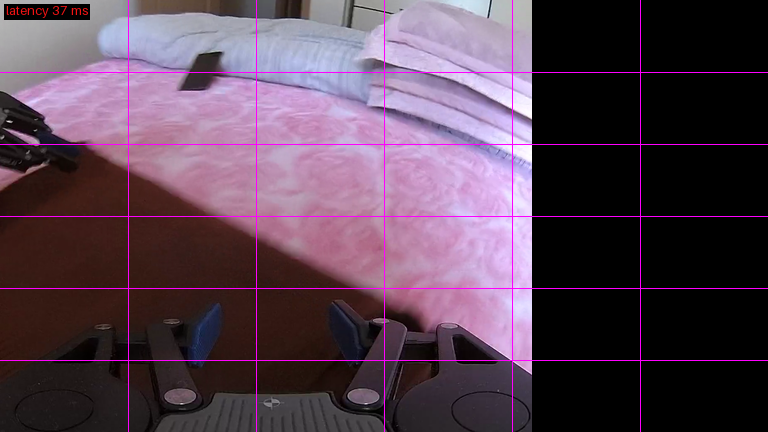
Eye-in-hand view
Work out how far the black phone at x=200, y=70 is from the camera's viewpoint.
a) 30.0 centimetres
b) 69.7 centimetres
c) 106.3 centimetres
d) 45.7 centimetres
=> b) 69.7 centimetres
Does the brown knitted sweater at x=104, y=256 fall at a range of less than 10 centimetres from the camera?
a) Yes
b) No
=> b) No
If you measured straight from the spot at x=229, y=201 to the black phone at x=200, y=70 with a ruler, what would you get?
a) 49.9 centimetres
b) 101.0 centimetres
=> a) 49.9 centimetres
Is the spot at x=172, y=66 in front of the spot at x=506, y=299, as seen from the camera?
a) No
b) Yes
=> a) No
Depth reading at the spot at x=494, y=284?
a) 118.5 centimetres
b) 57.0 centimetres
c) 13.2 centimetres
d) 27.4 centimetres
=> d) 27.4 centimetres
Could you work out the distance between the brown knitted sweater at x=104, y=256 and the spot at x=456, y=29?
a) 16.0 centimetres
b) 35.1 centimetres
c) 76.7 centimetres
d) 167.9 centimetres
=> c) 76.7 centimetres
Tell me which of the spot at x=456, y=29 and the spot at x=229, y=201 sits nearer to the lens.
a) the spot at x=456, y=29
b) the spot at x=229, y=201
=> b) the spot at x=229, y=201
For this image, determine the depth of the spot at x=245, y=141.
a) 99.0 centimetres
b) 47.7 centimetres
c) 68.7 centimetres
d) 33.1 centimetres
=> b) 47.7 centimetres
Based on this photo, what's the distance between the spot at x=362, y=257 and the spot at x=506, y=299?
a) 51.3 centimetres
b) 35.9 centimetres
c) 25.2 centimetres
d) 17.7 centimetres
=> d) 17.7 centimetres
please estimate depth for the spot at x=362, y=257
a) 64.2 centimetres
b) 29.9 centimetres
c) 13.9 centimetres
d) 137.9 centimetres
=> b) 29.9 centimetres
